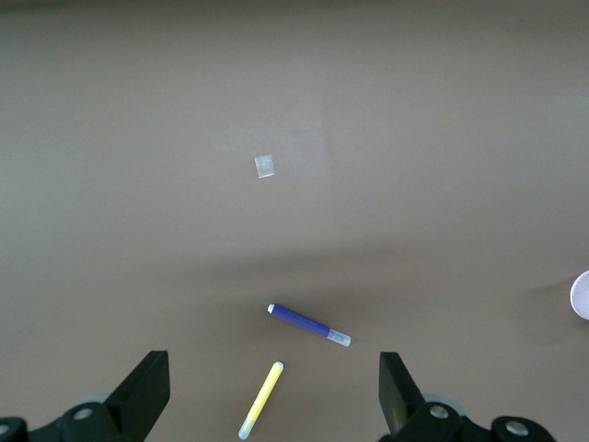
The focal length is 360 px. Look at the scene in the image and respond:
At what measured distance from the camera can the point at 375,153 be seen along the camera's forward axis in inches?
20.27

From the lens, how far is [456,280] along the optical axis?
533 millimetres

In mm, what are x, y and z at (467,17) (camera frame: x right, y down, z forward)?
(239, -293, 498)

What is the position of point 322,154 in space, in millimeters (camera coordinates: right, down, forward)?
(36, -102, 514)

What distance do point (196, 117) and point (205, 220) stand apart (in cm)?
14.8

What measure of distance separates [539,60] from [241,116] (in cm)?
43.3

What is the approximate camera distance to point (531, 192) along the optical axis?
52.2 cm

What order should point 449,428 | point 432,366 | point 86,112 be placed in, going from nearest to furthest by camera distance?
point 449,428, point 86,112, point 432,366

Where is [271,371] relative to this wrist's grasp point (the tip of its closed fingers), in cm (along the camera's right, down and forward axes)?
(-2.9, 15.9, 37.2)

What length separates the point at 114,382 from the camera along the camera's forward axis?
0.544 meters

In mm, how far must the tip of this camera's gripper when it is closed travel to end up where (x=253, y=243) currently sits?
367

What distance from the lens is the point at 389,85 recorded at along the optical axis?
0.506 m

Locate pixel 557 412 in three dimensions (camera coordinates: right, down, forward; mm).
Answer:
(407, 295, 556)

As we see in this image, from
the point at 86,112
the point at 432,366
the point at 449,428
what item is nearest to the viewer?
the point at 449,428

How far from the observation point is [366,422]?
554mm

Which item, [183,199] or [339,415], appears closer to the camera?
[183,199]

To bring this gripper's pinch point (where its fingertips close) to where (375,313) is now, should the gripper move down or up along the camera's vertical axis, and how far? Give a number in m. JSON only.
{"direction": "down", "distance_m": 0.071}

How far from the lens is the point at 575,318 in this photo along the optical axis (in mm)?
541

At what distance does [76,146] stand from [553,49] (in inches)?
27.38

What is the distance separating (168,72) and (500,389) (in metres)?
0.688

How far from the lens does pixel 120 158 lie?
0.512 meters

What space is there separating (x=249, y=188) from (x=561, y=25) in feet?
1.632

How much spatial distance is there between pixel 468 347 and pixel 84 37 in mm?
722

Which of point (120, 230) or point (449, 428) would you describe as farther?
point (120, 230)

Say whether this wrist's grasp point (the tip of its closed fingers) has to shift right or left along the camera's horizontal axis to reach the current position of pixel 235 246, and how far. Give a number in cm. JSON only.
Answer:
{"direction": "left", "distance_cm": 8.1}

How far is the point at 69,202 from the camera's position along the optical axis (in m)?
0.517
